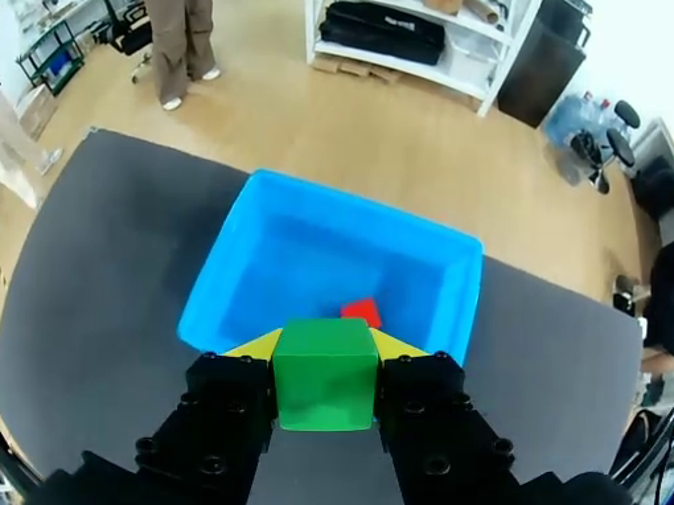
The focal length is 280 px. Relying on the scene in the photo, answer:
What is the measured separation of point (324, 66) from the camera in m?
1.41

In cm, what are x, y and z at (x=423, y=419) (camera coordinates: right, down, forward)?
(2.4, 4.7, 6.6)

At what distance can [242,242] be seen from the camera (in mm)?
260

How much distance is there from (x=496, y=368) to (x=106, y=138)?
0.69 m

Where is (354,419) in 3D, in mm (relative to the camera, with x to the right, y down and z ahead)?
(7, 64, 93)

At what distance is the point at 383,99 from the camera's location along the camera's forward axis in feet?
4.43

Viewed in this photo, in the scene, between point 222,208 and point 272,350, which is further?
point 222,208

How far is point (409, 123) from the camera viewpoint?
1297 millimetres

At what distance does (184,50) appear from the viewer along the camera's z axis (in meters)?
1.08

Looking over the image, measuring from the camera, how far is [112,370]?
237 mm

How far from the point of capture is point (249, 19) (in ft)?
5.61

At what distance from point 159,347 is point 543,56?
1.86 metres

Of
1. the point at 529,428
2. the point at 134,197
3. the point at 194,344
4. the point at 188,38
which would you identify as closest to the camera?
the point at 194,344

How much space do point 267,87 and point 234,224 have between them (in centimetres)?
149.2

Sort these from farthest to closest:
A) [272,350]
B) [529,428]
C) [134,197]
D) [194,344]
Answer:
[134,197]
[529,428]
[194,344]
[272,350]

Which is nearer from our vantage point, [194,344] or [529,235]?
[194,344]

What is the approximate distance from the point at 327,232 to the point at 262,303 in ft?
0.33

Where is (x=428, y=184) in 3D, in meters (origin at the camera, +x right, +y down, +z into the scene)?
(0.413, -0.301, 1.184)

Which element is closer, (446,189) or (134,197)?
(134,197)

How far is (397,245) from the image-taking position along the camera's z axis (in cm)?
28.2

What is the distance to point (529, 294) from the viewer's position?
0.954 ft

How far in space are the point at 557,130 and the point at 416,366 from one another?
201.9cm

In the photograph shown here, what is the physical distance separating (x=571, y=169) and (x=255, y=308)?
72.09 inches
